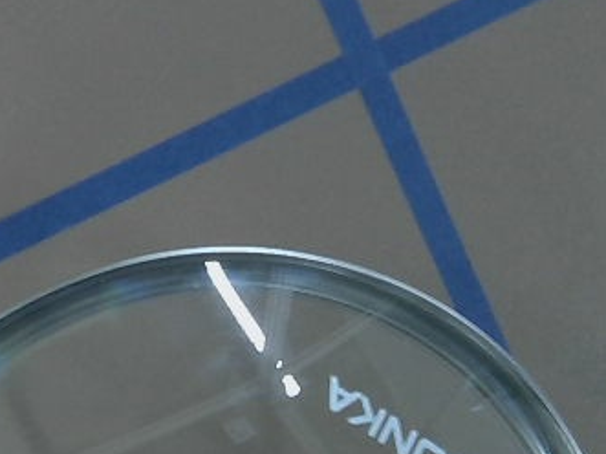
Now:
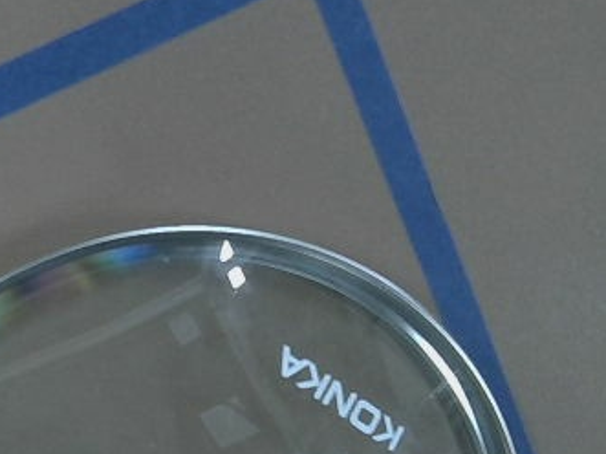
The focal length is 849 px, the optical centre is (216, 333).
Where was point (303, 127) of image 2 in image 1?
[357, 210]
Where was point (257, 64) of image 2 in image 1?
[318, 160]
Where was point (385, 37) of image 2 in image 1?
[424, 134]
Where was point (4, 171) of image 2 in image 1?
[112, 253]
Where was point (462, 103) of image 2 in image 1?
[490, 186]
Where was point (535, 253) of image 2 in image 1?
[558, 310]
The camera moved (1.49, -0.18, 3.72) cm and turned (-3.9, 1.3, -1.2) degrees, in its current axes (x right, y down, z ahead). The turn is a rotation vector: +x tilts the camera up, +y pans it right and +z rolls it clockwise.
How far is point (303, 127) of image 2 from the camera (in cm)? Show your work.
Same point in image 1: (357, 210)
Lens distortion: small
With the camera's turn undone = (357, 210) rotated by (3.9, -1.3, 1.2) degrees = (342, 154)
Parallax in x = 342 − 303 = 39 px
Pixels from centre = 342 − 216 = 126 px
Depth = (focal length × move right − pixels from centre × move ahead) / parallax = (849 × 1.49 − 126 × 3.72) / 39 = (1265.01 − 468.72) / 39 = 796.29 / 39 = 20.4 cm
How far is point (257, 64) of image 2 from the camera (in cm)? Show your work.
Same point in image 1: (318, 160)
Lens distortion: small
With the camera's turn undone = (318, 160) rotated by (3.9, -1.3, 1.2) degrees = (304, 101)
Parallax in x = 304 − 257 = 47 px
Pixels from centre = 304 − 216 = 88 px
Depth = (focal length × move right − pixels from centre × move ahead) / parallax = (849 × 1.49 − 88 × 3.72) / 47 = (1265.01 − 327.36) / 47 = 937.65 / 47 = 19.9 cm
